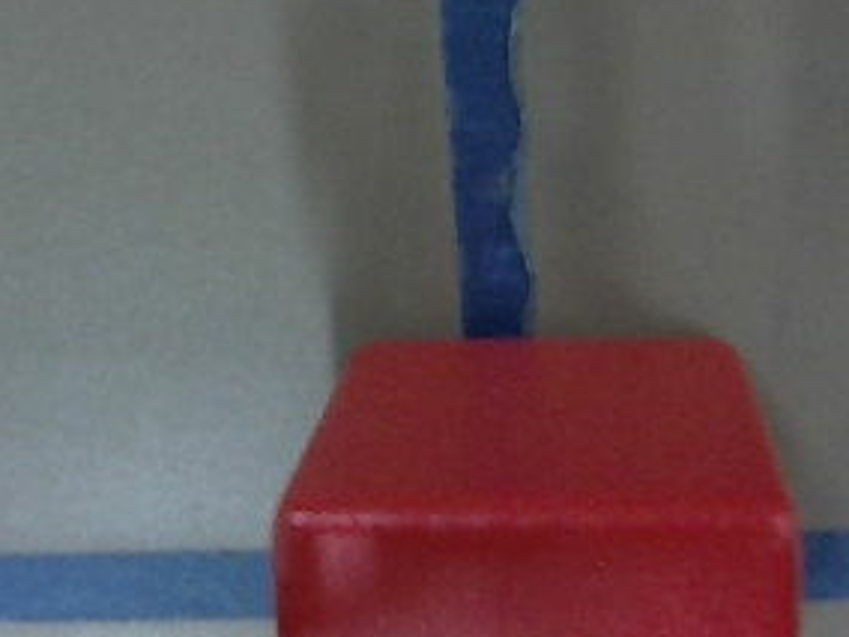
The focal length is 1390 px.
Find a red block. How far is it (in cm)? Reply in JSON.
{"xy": [536, 611], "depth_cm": 13.0}
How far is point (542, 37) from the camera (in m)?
0.167
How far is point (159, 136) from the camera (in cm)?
17.4
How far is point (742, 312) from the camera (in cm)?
17.3
